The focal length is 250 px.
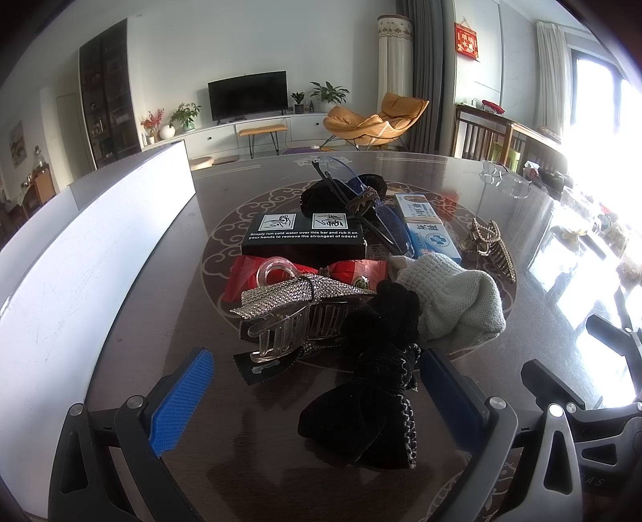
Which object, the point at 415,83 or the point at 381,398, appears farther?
the point at 415,83

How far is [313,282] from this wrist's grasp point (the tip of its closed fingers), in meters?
0.04

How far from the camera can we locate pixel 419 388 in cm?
15.2

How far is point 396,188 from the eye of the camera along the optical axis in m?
0.39

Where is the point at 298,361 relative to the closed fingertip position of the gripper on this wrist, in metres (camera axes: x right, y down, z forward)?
(-0.012, 0.024, 0.042)

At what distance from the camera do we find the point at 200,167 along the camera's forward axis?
2.22 meters

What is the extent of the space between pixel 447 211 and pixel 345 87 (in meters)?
3.08

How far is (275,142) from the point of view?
2527mm

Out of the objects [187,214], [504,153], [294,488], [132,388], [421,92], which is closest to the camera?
[294,488]

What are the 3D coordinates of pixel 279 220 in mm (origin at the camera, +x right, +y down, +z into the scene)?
(-36, -59, 243)

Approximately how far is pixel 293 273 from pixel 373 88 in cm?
341.3

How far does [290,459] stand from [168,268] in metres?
0.24

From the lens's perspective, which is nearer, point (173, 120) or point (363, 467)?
point (363, 467)

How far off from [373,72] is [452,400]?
11.683 ft

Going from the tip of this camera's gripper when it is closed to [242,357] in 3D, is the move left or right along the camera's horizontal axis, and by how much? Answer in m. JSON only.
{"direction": "left", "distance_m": 0.045}

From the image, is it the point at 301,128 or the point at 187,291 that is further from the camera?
the point at 301,128

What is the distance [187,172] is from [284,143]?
2667mm

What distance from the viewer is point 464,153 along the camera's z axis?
2.07 metres

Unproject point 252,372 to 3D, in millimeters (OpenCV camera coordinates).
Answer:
(-37, 55, 138)

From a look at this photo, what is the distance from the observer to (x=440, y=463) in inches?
4.32

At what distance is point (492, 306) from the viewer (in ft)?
0.41

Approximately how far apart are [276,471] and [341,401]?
6.6cm

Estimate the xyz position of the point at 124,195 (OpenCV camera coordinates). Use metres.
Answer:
(-0.211, -0.094, 0.205)

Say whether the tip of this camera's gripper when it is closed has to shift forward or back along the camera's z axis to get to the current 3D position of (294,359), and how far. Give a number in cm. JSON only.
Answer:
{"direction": "forward", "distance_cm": 2.7}

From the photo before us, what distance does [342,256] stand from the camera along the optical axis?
220 mm

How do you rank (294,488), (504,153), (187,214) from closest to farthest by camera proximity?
1. (294,488)
2. (187,214)
3. (504,153)

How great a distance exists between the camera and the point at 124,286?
21.7cm
